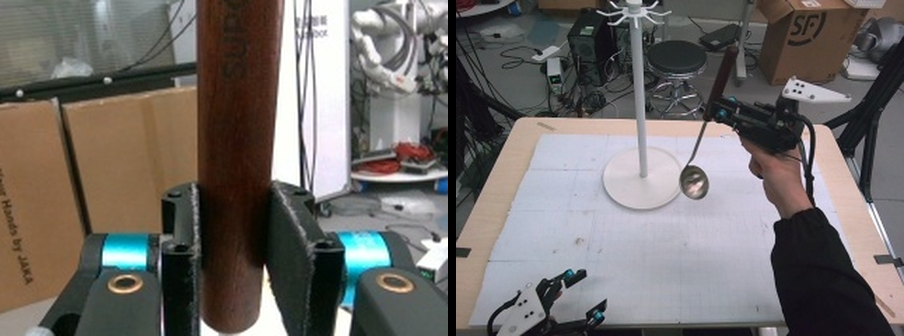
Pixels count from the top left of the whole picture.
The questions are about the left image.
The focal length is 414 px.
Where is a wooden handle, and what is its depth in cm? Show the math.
Pixel: (236, 154)
Opposite edges: (197, 150), (273, 155)
Span in pixels = sqrt((273 - 197)**2 + (155 - 150)**2) = 76 px
Real span ~ 1.9 cm
Depth = focal length * real span / span in pixels = 414 * 1.9 / 76 = 10.3 cm
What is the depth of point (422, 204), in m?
2.55
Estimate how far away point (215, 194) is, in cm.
10.5
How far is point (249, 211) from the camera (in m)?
0.11
